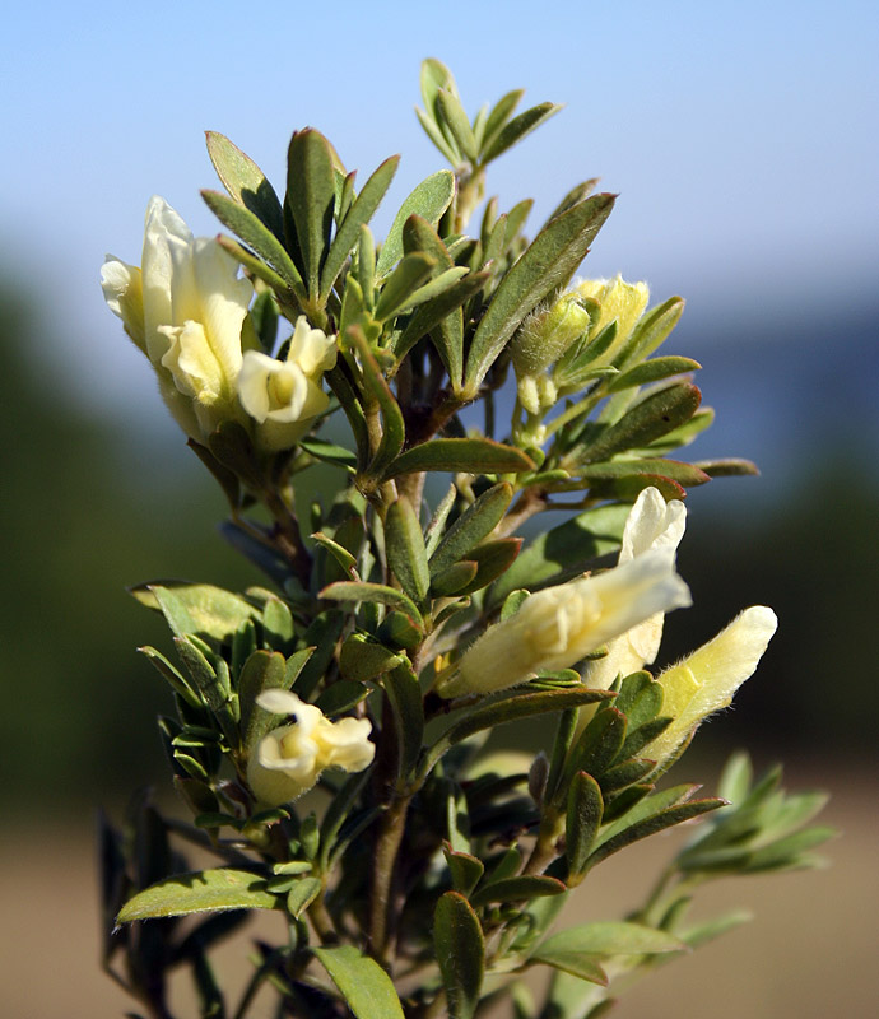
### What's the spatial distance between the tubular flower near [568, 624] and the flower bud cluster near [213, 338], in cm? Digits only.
3.7

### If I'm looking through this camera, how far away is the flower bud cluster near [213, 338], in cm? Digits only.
12.5

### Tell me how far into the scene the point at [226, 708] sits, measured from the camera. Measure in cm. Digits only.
12.5

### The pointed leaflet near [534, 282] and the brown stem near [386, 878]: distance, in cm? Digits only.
5.4

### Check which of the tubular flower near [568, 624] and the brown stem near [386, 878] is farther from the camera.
brown stem

